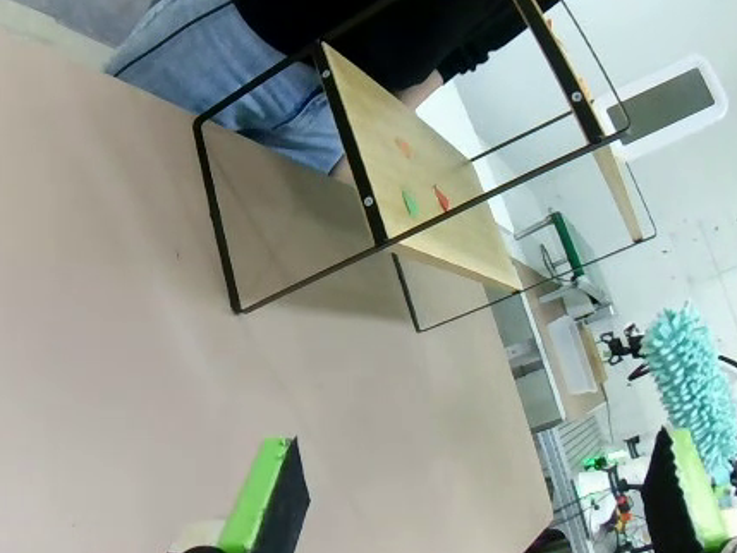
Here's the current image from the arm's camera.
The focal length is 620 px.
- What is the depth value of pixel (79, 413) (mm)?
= 364
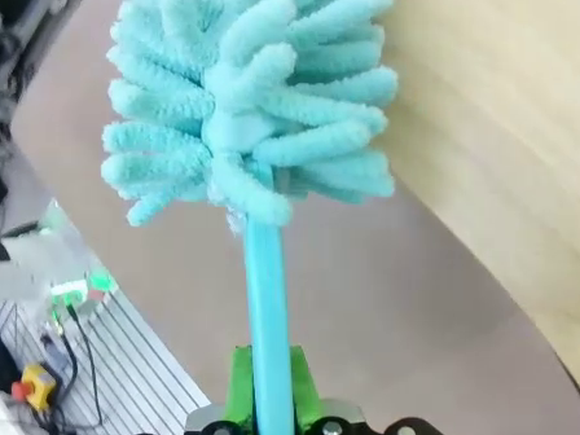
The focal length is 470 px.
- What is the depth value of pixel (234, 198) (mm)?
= 110
